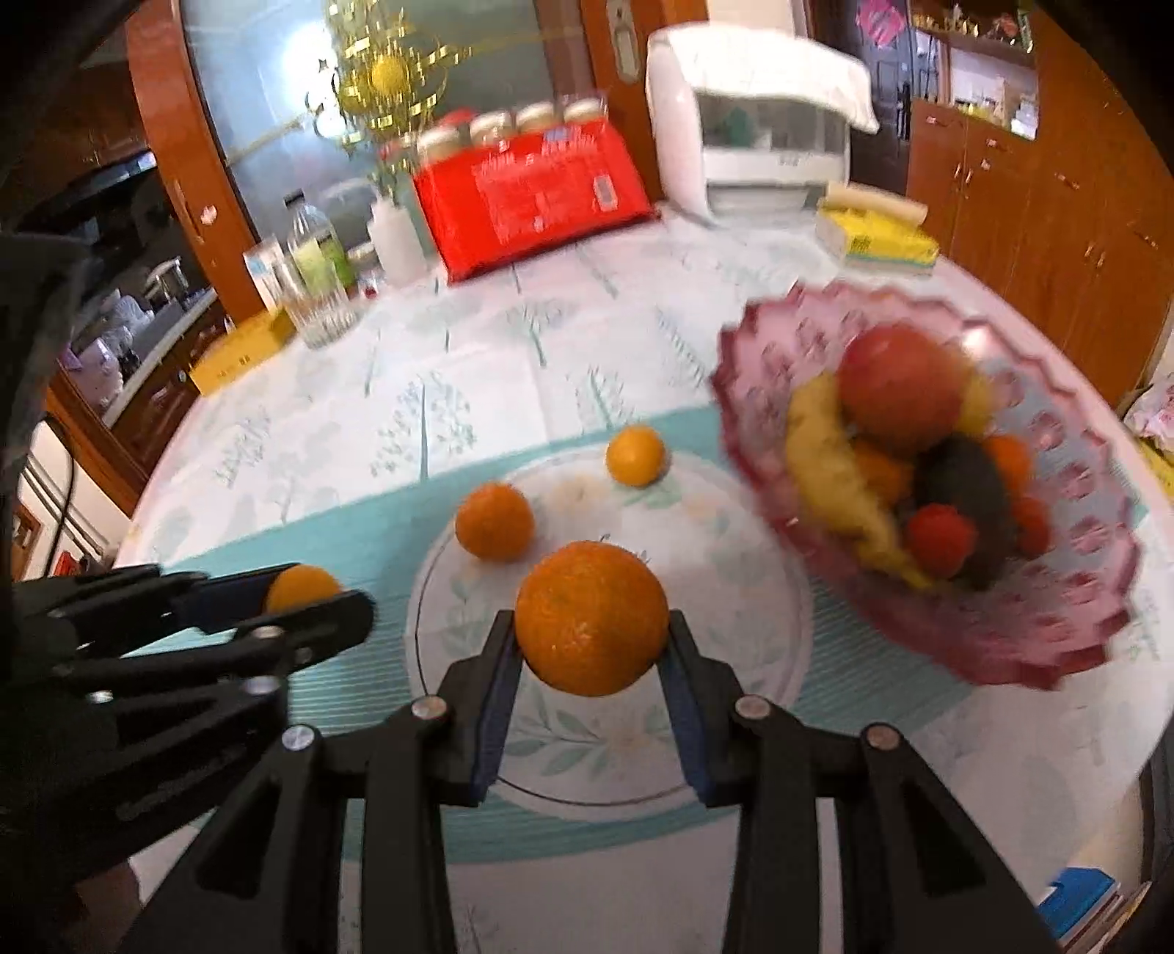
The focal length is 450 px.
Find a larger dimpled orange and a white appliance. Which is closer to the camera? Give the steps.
Larger dimpled orange: pixel (591, 618), depth ≈ 9.5 cm
White appliance: pixel (749, 140), depth ≈ 39.0 cm
Compare the depths: 9.5 < 39.0
Closer: larger dimpled orange
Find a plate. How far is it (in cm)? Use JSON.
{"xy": [722, 563], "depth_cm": 21.5}
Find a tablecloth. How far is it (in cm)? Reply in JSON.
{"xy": [514, 368], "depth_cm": 34.4}
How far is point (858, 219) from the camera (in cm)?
36.6
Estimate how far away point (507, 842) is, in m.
0.15
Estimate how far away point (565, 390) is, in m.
0.32
